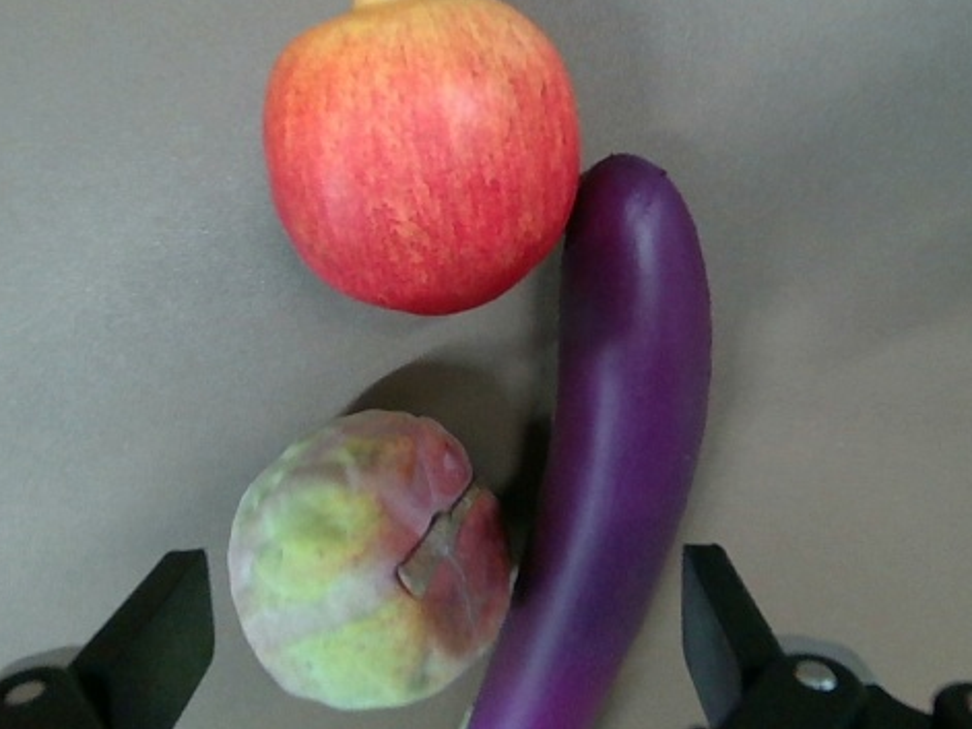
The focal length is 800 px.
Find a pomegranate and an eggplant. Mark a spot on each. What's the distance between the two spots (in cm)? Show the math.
Pomegranate: at (424, 145), depth ≈ 15.2 cm
Eggplant: at (624, 434), depth ≈ 19.8 cm
Offset in the image plane ≈ 7.9 cm
Depth offset = 19.8 − 15.2 = 4.6 cm
Distance = √(offset in the image plane² + depth offset²) = √(7.9² + 4.6²) = 9.1 cm
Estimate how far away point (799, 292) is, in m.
0.23
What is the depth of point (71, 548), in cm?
26.8
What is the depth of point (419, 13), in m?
0.15
